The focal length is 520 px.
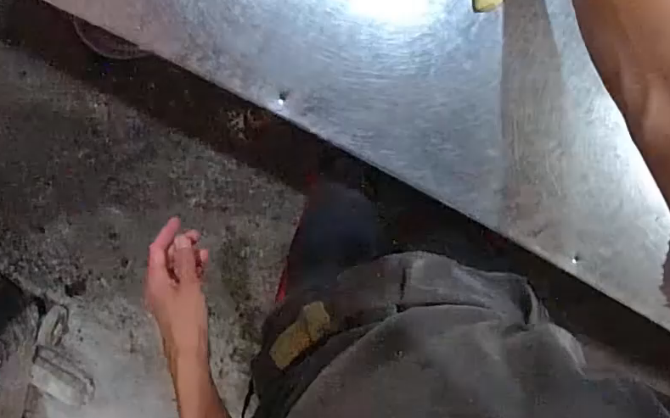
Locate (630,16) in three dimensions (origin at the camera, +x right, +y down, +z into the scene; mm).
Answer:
(191, -135, 292)

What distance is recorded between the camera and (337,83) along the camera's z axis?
1.803 ft

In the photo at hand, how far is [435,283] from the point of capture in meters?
0.485

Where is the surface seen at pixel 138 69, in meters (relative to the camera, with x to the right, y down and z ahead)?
(-0.590, -0.410, 1.429)

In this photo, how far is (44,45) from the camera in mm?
1429

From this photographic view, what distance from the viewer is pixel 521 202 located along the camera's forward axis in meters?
0.584

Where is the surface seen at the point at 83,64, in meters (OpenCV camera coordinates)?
(-0.787, -0.445, 1.433)

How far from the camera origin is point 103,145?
58.09 inches

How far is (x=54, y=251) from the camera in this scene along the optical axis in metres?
1.528

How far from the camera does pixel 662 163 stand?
0.262 metres

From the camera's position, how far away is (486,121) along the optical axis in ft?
1.832

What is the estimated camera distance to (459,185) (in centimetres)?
58.0
